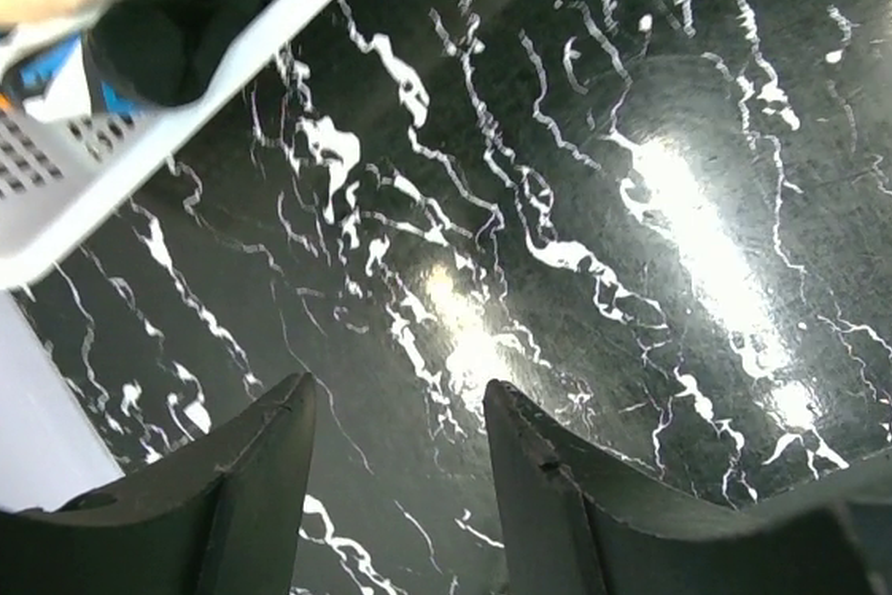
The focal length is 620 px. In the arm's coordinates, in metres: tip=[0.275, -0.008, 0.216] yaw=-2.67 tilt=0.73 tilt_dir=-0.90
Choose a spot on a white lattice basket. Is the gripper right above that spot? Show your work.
White lattice basket: at (0, 193)
Spot straight below the gripper: (468, 294)
Gap right in the picture ≈ -0.234 m
Gap up in the picture ≈ 0.052 m
Picture right, in the arm's axes = (cos(yaw), sin(yaw)) = (cos(-2.67), sin(-2.67)) = (-0.891, -0.454)
Picture up, in the arm's axes = (-sin(yaw), cos(yaw)) = (0.454, -0.891)
Move = gap right * picture right + gap up * picture up = -0.234 * (-0.891, -0.454) + 0.052 * (0.454, -0.891) = (0.232, 0.060) m
Target = tip + move = (0.275, -0.008) + (0.232, 0.060) = (0.507, 0.052) m
Length of the move = sqrt(0.232^2 + 0.060^2) = 0.240 m
Lined up (within 0.02 m)? 0.240 >= 0.02, so no
